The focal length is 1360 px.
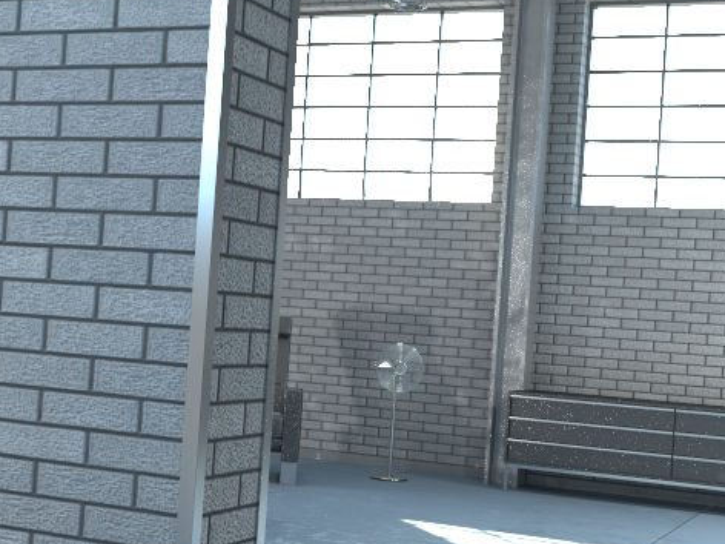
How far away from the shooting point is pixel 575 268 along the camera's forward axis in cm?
975

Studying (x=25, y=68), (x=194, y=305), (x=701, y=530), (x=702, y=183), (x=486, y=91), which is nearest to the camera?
(x=194, y=305)

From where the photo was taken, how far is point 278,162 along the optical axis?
2.83 metres

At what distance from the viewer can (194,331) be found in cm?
258

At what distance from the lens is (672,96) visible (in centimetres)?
976

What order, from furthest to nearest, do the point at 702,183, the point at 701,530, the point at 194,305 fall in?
the point at 702,183 → the point at 701,530 → the point at 194,305

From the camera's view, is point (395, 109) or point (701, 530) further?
point (395, 109)

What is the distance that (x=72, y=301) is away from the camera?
269 centimetres

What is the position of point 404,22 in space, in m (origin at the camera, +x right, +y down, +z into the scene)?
(0.32, -1.92, 10.58)

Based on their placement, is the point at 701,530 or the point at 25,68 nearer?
the point at 25,68

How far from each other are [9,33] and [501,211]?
740 cm

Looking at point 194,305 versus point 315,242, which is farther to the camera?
point 315,242

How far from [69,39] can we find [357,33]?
321 inches

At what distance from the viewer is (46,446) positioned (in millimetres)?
2700

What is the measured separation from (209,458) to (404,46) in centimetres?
825

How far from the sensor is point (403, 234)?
33.7 ft

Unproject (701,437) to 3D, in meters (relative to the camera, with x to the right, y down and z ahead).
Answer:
(2.18, 1.06, 8.82)

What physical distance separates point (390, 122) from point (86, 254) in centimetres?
801

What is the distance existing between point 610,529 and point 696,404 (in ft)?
5.46

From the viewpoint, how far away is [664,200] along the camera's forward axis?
973cm

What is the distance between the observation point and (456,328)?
10070 millimetres

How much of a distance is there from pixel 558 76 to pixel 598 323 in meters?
1.80

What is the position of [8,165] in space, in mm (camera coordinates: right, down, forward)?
(-725, -218, 2773)
